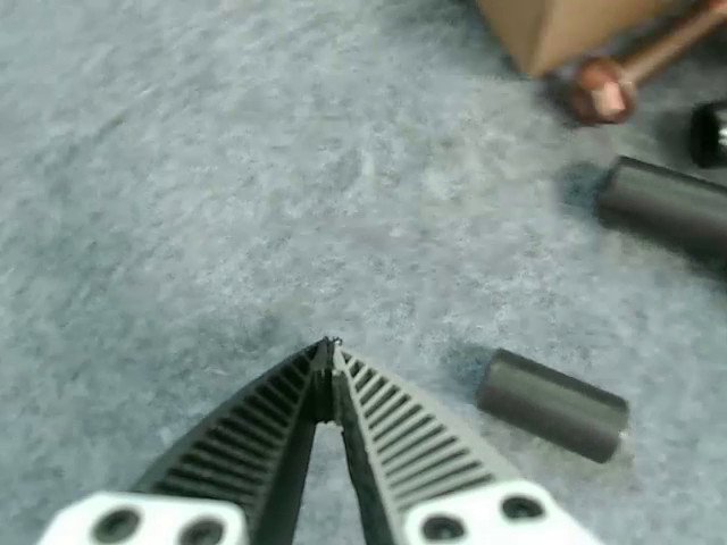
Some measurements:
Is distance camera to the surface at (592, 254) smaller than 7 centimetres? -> No
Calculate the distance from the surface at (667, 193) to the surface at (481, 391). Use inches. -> About 2.7 inches.
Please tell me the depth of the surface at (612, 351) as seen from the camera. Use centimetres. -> Somewhere near 14.2 centimetres.
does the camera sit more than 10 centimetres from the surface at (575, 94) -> Yes
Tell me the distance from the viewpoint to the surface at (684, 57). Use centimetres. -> The camera is 15.2 centimetres from the surface at (684, 57).
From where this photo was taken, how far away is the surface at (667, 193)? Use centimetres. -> About 13.2 centimetres.
